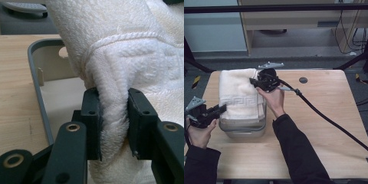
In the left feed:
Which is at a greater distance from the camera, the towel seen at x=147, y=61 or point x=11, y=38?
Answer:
That would be point x=11, y=38.
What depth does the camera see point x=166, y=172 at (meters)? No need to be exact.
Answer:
Around 0.07 m.
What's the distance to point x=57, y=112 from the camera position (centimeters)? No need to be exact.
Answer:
That's 28 cm.
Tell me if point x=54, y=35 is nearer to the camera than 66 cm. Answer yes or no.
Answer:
yes
